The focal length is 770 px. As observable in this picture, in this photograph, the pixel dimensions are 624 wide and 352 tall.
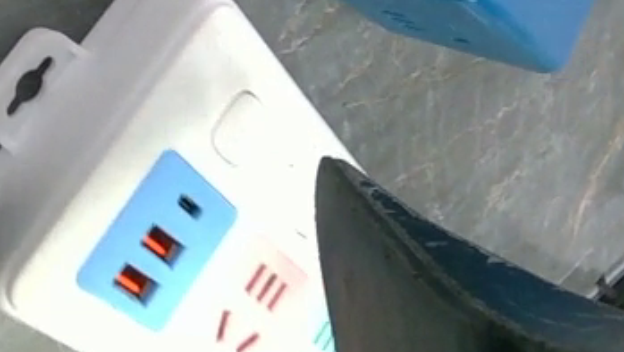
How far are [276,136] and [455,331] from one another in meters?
0.104

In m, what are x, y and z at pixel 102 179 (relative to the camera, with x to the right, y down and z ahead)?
(-0.041, 0.001, 0.148)

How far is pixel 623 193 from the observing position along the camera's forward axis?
1.639 feet

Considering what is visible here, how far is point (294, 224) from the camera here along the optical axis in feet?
0.662

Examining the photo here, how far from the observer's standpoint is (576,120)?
1.332 ft

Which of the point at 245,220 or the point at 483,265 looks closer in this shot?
the point at 483,265

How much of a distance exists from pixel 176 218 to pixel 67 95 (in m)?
0.036

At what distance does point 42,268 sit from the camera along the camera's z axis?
0.472ft

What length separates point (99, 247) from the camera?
153 mm

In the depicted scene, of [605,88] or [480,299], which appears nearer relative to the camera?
[480,299]

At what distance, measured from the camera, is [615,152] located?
46.4cm

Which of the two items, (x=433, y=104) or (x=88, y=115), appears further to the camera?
(x=433, y=104)

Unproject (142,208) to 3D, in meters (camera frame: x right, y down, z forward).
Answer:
(-0.035, 0.007, 0.158)

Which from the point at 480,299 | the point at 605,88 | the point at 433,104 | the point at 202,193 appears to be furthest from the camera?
the point at 605,88

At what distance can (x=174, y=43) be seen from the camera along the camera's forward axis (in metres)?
0.150

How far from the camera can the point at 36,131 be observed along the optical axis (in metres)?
0.153

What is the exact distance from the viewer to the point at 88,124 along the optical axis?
0.484 ft

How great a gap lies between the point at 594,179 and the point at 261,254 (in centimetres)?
30.3

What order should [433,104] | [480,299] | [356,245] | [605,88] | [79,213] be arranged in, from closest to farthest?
[480,299], [356,245], [79,213], [433,104], [605,88]

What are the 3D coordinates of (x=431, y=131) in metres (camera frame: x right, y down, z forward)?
(0.043, -0.017, 0.302)

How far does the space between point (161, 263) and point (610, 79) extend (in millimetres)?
317

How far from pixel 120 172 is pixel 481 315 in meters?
0.087

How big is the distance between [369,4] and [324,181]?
0.288 ft
